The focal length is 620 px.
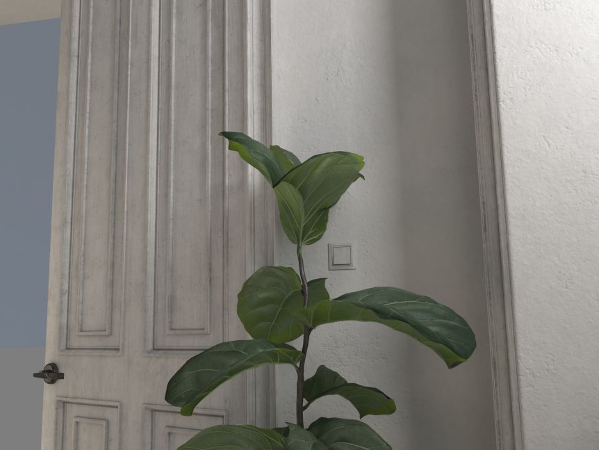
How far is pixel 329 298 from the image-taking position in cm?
164

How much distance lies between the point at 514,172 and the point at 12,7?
9.59 ft

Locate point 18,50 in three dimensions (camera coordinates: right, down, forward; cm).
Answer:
(-1731, -1075, 3822)

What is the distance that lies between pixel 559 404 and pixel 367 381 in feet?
1.89

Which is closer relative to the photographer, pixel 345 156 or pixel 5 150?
pixel 345 156

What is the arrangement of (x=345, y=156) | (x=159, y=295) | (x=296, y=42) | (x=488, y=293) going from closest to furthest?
(x=345, y=156) < (x=488, y=293) < (x=296, y=42) < (x=159, y=295)

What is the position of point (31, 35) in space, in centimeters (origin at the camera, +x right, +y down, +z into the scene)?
(-1644, -1164, 3806)

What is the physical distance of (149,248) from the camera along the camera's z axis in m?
2.15

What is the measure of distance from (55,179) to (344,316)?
164 cm

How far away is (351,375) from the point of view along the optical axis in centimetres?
175

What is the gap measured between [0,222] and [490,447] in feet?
145

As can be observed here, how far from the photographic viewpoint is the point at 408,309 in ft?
4.39

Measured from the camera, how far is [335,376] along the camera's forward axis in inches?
60.5

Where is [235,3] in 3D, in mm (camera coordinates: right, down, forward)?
(-210, -732, 2036)

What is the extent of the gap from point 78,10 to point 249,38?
1044 millimetres

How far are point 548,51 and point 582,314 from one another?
1.95 feet

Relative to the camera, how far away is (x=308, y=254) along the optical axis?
5.99ft

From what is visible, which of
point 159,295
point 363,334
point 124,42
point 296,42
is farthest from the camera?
point 124,42

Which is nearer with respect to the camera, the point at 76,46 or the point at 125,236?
the point at 125,236

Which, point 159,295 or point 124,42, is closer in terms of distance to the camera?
point 159,295

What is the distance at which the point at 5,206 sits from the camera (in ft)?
134

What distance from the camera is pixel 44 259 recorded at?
138 feet

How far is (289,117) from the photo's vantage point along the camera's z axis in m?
1.91
